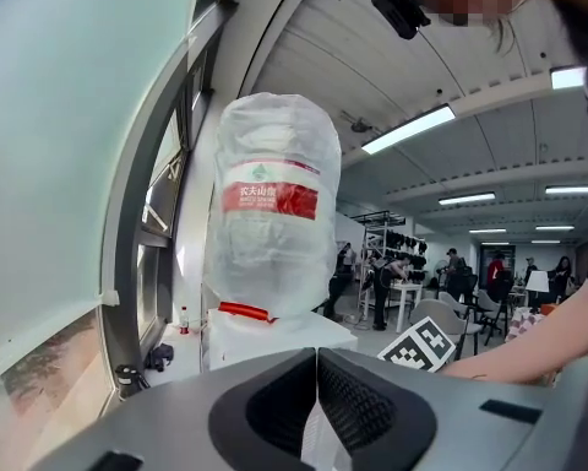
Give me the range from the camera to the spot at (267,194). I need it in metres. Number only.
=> 0.317
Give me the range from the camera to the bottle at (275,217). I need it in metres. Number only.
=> 0.311
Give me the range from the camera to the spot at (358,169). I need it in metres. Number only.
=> 3.366
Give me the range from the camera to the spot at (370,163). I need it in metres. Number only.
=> 3.102
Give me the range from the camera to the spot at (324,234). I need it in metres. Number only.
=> 0.361
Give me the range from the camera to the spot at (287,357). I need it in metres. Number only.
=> 0.088
